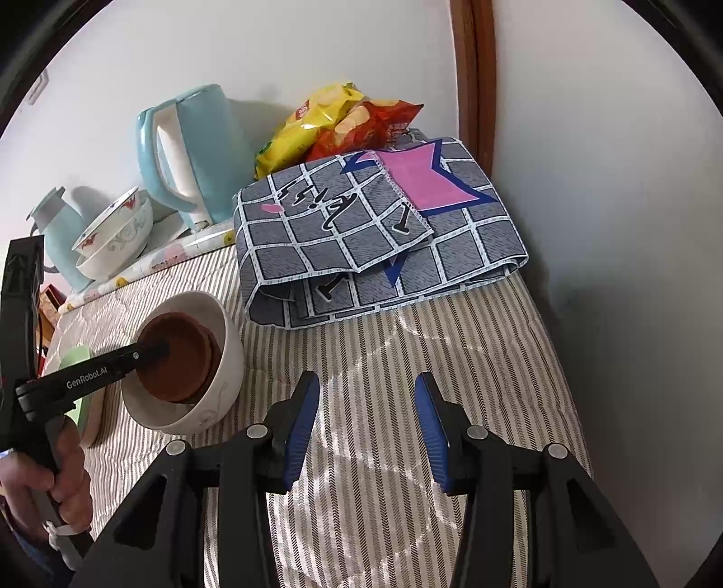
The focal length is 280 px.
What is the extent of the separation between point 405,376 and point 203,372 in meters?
0.151

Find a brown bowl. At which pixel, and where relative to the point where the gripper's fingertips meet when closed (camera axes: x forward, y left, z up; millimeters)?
(176, 357), offset (50, 151, -2)

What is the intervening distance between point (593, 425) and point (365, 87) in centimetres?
60.2

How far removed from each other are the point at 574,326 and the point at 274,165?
46.4 centimetres

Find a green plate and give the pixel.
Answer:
(72,362)

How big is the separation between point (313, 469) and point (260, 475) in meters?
0.125

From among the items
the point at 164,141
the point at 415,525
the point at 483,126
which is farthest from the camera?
the point at 483,126

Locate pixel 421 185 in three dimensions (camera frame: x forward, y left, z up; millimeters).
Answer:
(243, -51, 117)

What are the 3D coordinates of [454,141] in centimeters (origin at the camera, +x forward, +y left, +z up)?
(26.9, -10.0, 19.2)

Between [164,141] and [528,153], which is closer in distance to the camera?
[164,141]

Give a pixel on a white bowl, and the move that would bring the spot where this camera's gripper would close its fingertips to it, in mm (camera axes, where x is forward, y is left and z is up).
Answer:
(226, 362), offset (35, 94, 1)

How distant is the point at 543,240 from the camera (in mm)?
339

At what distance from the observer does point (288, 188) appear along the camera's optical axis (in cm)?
26.2

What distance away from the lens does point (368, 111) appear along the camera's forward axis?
0.253 meters

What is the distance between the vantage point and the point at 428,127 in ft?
1.365

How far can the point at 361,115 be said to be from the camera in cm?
25.2

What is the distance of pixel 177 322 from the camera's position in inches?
7.20

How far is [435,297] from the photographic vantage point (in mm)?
236

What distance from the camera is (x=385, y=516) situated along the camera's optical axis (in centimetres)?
14.4
